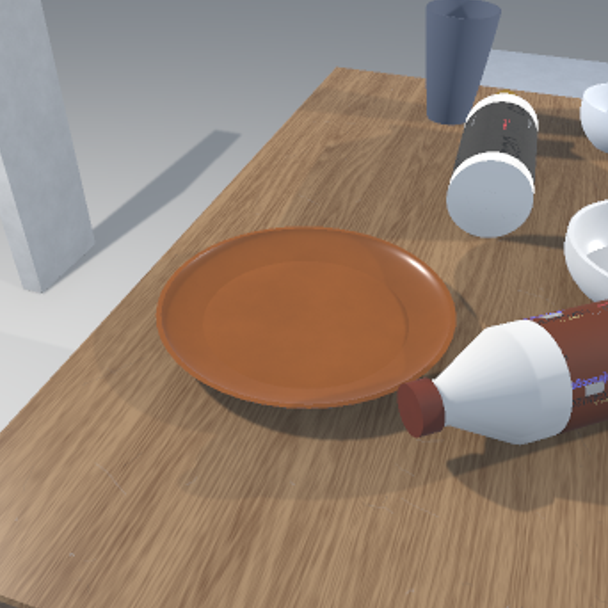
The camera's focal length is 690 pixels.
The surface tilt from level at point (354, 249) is 25°.
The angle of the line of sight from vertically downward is 53°.
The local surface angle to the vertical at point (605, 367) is 43°.
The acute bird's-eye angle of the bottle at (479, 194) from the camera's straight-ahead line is 15°.
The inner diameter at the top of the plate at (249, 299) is 7.7 inches.
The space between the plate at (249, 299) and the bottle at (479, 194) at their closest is 2.6 inches.
